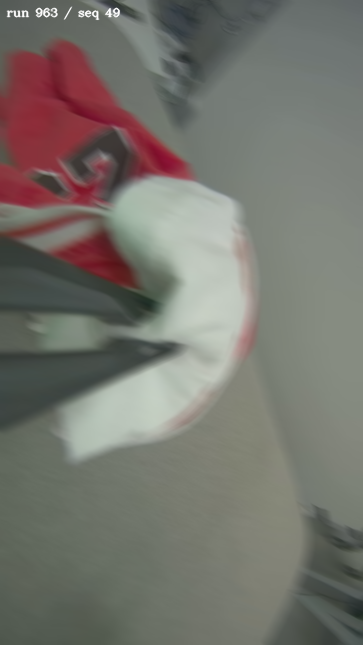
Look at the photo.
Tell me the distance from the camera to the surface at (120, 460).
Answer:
25 centimeters.
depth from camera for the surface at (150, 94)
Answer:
33 centimeters.
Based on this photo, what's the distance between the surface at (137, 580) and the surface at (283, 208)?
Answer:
61 centimeters.
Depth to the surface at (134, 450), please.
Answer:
26 centimeters.
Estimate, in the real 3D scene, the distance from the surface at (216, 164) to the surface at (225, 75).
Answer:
16 centimeters.
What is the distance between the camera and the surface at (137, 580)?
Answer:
26 centimeters.
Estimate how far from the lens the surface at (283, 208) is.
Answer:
48 centimeters.
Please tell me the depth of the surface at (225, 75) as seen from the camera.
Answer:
47 centimeters.
